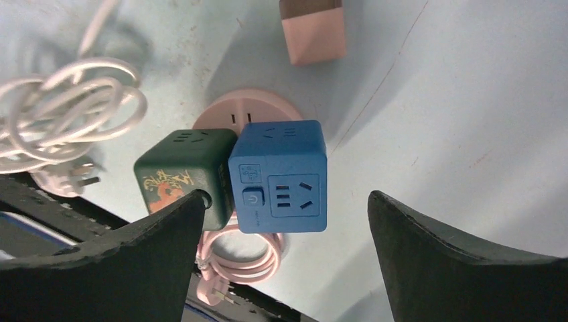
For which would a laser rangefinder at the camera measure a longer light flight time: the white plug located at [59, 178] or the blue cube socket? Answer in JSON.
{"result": "the white plug"}
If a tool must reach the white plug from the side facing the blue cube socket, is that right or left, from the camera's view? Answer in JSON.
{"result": "right"}
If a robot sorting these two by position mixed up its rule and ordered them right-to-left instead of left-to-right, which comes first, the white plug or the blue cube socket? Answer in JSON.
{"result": "the blue cube socket"}
